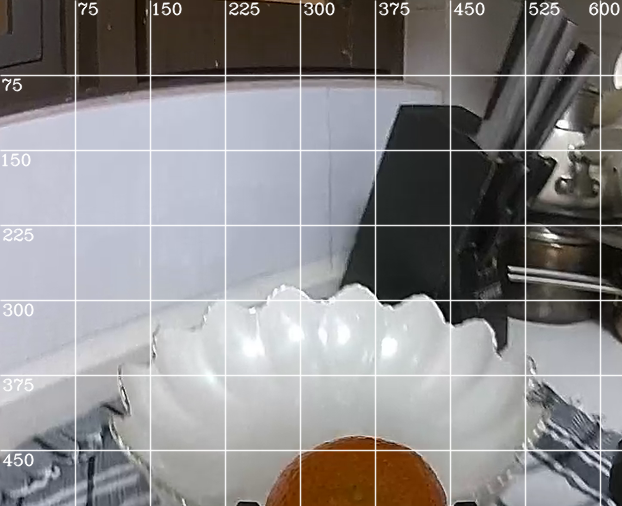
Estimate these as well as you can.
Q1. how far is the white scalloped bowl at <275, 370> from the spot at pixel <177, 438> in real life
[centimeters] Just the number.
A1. 11.6

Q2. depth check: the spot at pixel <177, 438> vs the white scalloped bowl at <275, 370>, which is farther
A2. white scalloped bowl at <275, 370>

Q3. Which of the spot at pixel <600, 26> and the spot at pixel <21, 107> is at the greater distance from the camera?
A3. spot at pixel <600, 26>

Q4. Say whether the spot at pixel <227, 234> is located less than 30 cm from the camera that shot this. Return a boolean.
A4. false

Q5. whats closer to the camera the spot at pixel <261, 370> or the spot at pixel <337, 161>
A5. spot at pixel <261, 370>

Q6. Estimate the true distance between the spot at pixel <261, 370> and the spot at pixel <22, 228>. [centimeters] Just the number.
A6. 22.8

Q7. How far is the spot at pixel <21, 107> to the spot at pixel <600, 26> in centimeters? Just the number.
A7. 60.0

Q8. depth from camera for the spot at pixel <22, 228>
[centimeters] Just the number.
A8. 36.3

